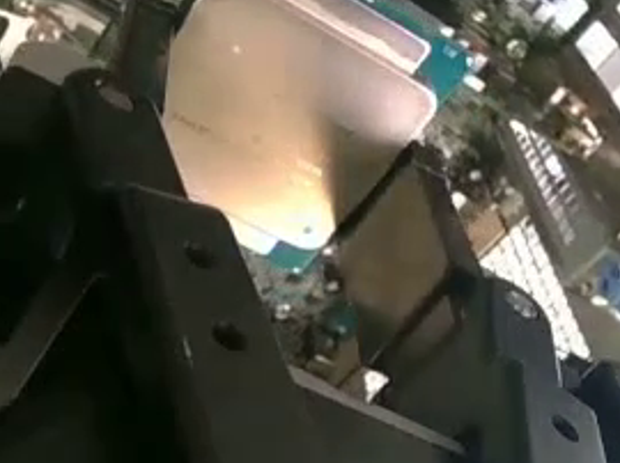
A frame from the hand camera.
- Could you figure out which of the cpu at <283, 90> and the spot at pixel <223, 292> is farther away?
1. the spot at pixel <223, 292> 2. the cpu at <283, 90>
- 2. the cpu at <283, 90>
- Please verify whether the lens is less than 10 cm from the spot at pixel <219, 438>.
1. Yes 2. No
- 1. Yes
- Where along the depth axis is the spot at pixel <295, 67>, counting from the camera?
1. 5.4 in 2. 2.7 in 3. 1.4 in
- 1. 5.4 in
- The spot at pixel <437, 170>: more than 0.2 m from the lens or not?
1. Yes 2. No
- 2. No
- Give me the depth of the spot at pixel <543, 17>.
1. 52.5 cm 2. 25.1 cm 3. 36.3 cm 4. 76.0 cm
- 3. 36.3 cm
